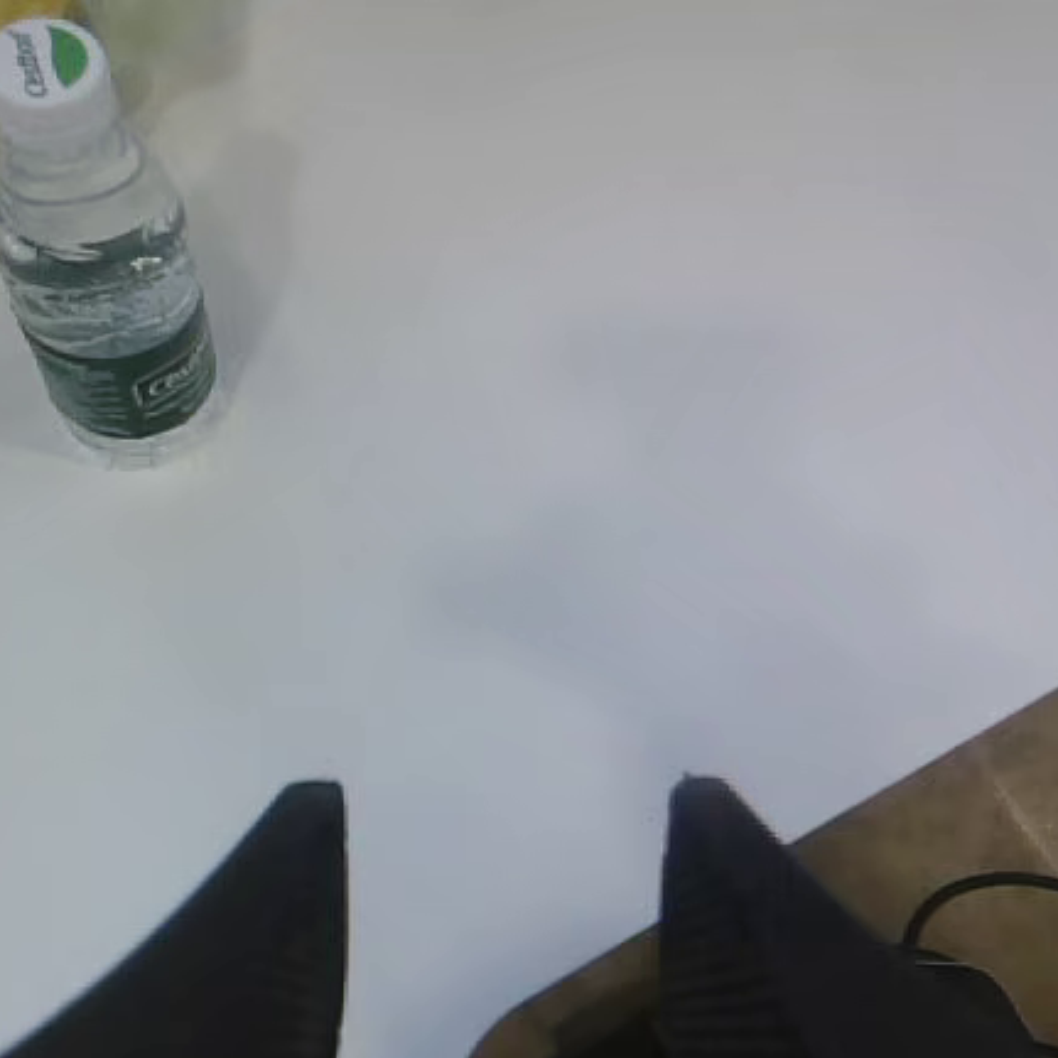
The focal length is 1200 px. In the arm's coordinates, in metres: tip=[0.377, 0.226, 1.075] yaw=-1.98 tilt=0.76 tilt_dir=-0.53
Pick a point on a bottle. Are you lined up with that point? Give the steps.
Bottle: pixel (87, 209)
Where the gripper would land if lowered straight down: (388, 986)
Gap right in the image ≈ -0.097 m
Gap up in the image ≈ 0.199 m
Image right, in the arm's axes = (cos(yaw), sin(yaw)) = (cos(-1.98), sin(-1.98)) = (-0.398, -0.917)
Image up, in the arm's axes = (-sin(yaw), cos(yaw)) = (0.917, -0.398)
Move = gap right × image right + gap up × image up = -0.097 × (-0.398, -0.917) + 0.199 × (0.917, -0.398) = (0.221, 0.010) m
New position = tip + move = (0.377, 0.226) + (0.221, 0.010) = (0.598, 0.236) m
Length of the move = √(0.221² + 0.010²) = 0.221 m
Lined up (within 0.02 m)? 0.221 ≥ 0.02, so no
